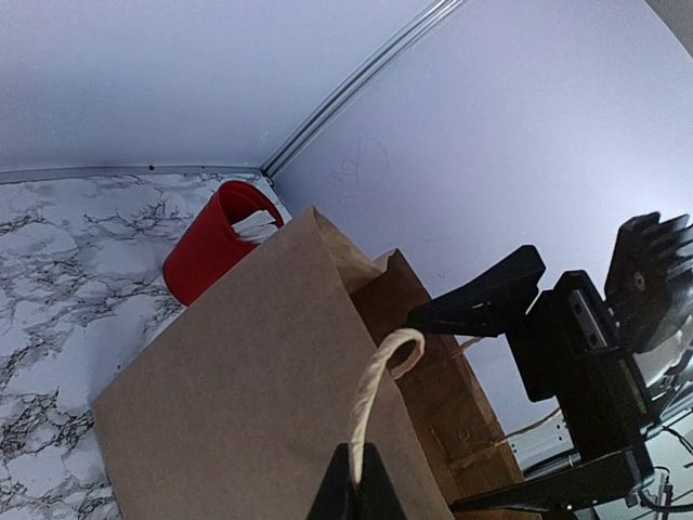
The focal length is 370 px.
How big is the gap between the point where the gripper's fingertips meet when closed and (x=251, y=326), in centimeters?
10.1

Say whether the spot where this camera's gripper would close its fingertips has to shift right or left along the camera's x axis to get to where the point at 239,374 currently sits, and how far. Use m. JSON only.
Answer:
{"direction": "left", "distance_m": 0.059}

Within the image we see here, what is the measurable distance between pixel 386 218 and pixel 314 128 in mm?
270

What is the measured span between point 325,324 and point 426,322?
5.8cm

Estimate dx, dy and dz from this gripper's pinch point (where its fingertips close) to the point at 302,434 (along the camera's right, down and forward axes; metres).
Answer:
(-0.023, 0.021, 0.057)

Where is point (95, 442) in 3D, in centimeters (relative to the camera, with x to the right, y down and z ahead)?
(-25.3, 17.2, 26.9)

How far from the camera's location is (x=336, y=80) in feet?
2.376

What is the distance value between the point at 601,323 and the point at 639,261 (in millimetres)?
71

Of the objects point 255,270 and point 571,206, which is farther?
point 571,206

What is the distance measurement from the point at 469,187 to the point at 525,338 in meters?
0.562

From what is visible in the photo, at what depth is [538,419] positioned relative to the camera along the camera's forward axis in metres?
0.721

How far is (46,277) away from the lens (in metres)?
0.315

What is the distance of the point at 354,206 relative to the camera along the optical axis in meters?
0.820

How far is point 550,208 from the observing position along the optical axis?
650 mm

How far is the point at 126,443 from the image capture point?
235 millimetres

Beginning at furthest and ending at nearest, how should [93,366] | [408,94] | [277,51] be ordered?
[408,94], [277,51], [93,366]

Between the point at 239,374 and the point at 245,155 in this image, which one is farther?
the point at 245,155

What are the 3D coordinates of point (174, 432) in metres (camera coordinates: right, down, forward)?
(-0.113, 0.105, 0.197)

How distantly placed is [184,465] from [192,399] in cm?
4.6

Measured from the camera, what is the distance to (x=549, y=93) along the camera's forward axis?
1.989 feet

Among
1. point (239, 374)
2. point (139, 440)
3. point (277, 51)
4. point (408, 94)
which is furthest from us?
point (408, 94)

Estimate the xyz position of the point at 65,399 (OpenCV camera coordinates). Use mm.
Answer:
(-286, 131, 269)

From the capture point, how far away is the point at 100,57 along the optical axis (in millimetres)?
321

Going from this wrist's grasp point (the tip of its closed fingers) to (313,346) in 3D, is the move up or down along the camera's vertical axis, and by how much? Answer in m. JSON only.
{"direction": "up", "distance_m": 0.018}

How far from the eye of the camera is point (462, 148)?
0.701 meters

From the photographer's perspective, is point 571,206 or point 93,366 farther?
point 571,206

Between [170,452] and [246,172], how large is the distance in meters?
0.682
